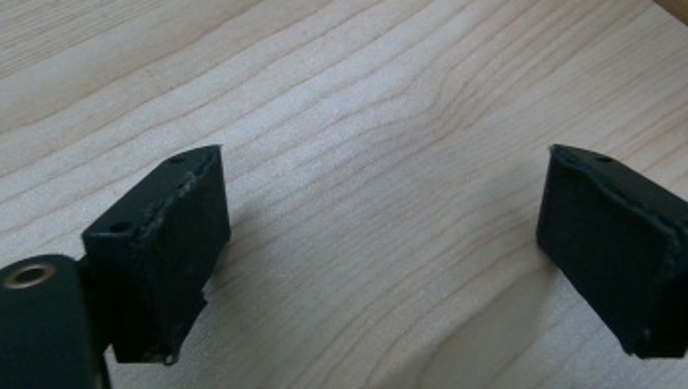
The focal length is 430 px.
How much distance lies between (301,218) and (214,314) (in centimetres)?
2.9

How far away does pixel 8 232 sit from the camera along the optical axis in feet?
0.338

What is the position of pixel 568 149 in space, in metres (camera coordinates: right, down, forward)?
(0.045, -0.009, 0.085)

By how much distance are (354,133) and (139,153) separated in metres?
0.056

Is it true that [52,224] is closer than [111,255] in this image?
No

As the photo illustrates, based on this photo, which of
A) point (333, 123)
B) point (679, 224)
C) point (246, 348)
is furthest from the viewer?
point (333, 123)

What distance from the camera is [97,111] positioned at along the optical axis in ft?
0.379

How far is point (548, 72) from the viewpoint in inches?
4.68

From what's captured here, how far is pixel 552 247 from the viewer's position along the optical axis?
0.093m

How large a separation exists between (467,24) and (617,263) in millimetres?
84

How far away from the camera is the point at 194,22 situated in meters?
0.127

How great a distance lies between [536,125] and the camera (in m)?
0.113

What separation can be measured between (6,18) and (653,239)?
17.1 cm

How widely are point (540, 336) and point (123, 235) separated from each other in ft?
0.278

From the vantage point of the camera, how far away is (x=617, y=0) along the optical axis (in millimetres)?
129

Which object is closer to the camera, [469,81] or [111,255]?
[111,255]

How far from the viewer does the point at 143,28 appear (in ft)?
0.415

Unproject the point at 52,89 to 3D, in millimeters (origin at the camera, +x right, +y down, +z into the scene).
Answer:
(-80, -29, 118)

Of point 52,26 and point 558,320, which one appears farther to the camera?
point 52,26

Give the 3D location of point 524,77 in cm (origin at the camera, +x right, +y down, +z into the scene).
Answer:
(5.1, -3.3, 11.8)

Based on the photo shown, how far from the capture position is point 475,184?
10.7cm

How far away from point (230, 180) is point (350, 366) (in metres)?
0.052

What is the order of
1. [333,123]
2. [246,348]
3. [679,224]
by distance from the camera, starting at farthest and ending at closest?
[333,123] → [246,348] → [679,224]
